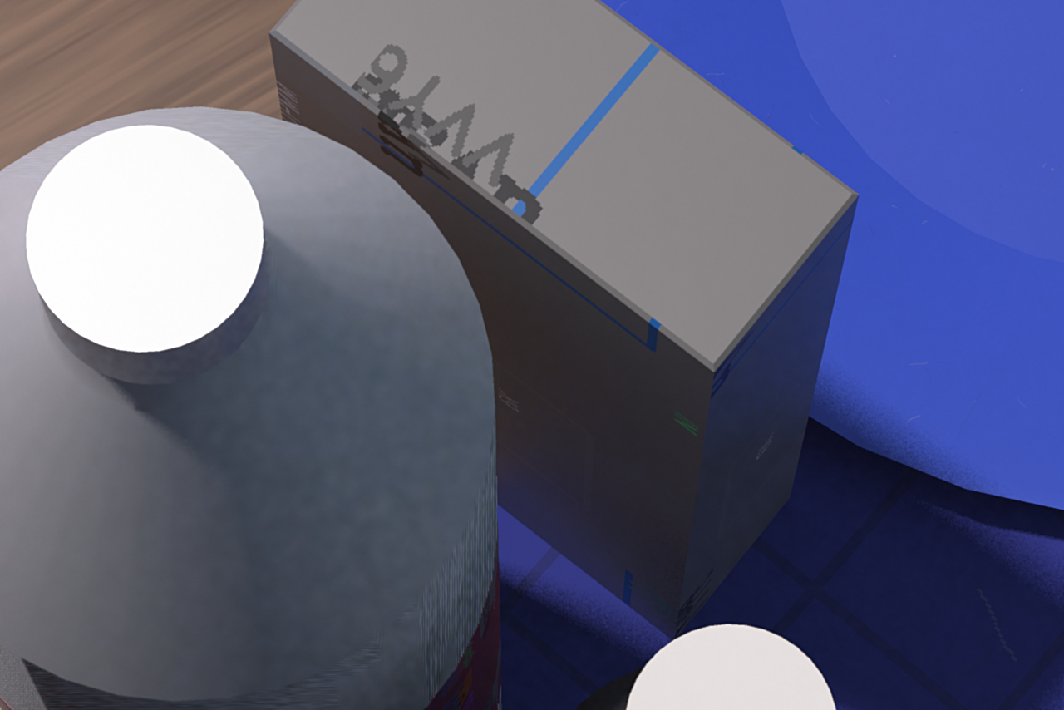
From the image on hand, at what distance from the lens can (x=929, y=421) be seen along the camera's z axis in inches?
35.21

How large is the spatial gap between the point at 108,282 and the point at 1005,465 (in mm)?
330

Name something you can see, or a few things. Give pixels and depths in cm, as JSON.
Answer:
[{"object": "box", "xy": [600, 265], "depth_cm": 71.7}]

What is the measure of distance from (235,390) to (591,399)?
170 millimetres

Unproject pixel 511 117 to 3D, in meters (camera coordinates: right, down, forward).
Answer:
(-0.003, -0.036, 0.723)

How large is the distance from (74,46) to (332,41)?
0.216 m

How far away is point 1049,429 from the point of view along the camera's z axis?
0.896m

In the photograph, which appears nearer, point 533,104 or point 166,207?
point 166,207

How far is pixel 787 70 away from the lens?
36.45 inches

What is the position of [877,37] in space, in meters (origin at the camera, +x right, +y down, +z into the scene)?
(0.068, -0.063, 0.929)

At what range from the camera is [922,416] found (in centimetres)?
89.5

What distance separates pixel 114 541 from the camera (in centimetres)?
63.7

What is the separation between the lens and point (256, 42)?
933 millimetres

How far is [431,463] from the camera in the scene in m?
0.657

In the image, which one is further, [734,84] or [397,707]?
[734,84]

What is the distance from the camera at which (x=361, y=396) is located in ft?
2.100

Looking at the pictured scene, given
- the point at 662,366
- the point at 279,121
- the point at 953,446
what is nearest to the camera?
the point at 279,121

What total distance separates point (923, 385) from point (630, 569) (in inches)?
2.79
